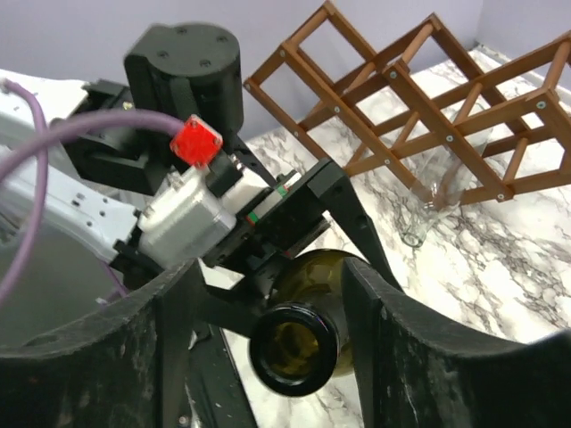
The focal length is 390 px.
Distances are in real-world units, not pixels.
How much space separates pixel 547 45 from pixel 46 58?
658 millimetres

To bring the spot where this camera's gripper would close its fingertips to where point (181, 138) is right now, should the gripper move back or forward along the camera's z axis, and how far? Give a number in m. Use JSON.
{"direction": "forward", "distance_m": 0.029}

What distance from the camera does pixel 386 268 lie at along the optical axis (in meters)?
0.26

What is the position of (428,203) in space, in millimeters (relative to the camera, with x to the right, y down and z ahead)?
(206, -15, 556)

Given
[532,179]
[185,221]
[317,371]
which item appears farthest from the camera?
[532,179]

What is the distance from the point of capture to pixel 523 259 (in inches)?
20.52

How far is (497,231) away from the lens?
21.82 inches

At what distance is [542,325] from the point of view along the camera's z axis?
18.30 inches

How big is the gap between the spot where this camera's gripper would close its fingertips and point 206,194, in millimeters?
50

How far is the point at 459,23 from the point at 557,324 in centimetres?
65.4

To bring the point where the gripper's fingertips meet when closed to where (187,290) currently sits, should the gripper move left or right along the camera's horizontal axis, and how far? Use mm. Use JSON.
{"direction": "left", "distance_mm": 27}

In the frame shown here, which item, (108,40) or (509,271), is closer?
(509,271)

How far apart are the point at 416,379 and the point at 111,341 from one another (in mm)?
56

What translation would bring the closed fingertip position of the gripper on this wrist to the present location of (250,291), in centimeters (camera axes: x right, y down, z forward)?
(-1.9, 3.4, 11.9)

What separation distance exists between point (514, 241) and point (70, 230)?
575 millimetres

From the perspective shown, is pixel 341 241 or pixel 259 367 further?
pixel 341 241

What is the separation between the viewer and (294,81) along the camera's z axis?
757 millimetres

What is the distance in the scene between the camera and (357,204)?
23.7 centimetres

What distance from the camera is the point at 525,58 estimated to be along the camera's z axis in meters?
0.46

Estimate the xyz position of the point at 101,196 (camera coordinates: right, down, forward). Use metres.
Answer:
(-0.211, -0.020, 0.441)

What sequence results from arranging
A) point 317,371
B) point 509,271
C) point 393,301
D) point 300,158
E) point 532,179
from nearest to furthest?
point 393,301, point 317,371, point 532,179, point 509,271, point 300,158

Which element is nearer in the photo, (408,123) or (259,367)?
(259,367)

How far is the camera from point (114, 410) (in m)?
0.07

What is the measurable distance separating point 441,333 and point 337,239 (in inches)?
18.81

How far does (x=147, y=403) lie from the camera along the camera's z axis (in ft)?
0.29

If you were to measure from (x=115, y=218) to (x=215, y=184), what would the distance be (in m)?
0.31

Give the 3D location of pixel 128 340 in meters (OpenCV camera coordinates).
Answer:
(-0.032, 0.026, 0.079)
